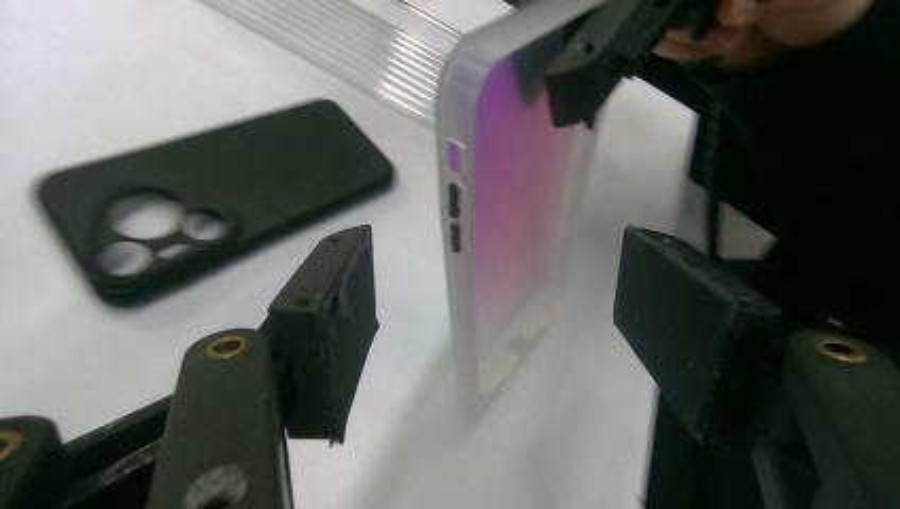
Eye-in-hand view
- the black phone case end-to-end length: 15.9 centimetres
- camera-to-black phone case distance: 24.7 centimetres
